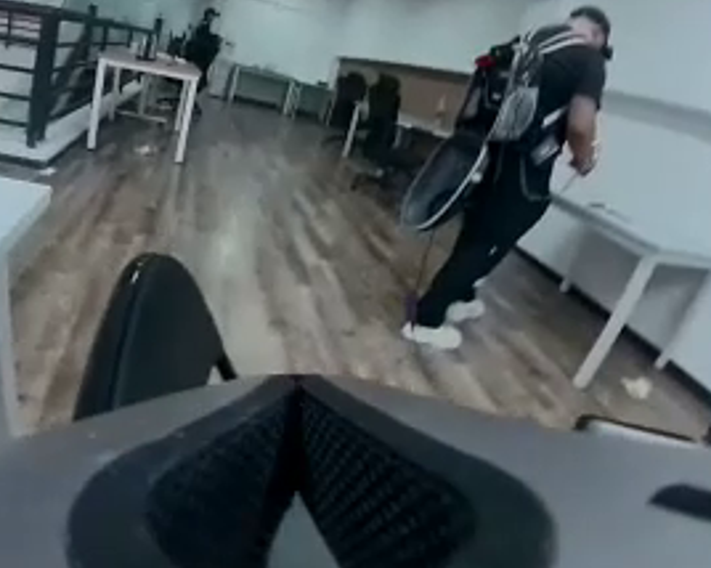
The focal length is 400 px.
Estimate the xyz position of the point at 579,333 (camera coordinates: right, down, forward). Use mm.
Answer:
(1404, 354, 2477)

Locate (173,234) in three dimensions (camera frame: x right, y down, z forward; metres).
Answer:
(-0.972, -0.234, 2.003)

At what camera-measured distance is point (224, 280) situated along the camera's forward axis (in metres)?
1.82

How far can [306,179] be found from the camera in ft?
12.23

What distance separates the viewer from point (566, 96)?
144.5cm

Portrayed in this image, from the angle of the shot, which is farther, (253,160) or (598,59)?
(253,160)

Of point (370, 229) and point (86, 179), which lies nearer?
point (86, 179)

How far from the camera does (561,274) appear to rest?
3134mm

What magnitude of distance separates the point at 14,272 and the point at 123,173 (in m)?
1.42

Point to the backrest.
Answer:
(152, 333)

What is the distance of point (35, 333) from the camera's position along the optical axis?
1115 mm

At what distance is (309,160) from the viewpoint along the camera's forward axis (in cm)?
440.9

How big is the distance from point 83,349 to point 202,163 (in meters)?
2.48

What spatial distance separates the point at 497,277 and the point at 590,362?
1101 mm

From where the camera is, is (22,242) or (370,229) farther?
(370,229)

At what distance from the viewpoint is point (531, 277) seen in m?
3.09

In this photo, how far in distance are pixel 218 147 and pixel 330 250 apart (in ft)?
7.15

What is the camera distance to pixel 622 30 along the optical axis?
2.42 meters
